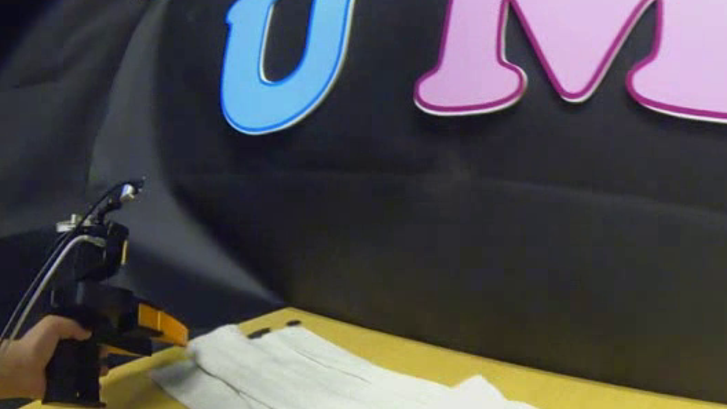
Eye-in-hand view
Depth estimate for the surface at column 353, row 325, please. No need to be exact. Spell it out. six hundred sixty-five millimetres
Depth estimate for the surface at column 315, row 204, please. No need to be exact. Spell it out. six hundred thirty-eight millimetres
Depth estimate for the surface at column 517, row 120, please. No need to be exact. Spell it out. four hundred five millimetres
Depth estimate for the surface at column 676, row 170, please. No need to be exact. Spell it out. three hundred four millimetres
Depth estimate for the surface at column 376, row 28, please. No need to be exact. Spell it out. five hundred seven millimetres
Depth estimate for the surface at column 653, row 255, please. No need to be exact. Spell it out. three hundred twenty-nine millimetres
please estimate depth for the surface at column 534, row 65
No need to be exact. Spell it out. three hundred eighty-five millimetres
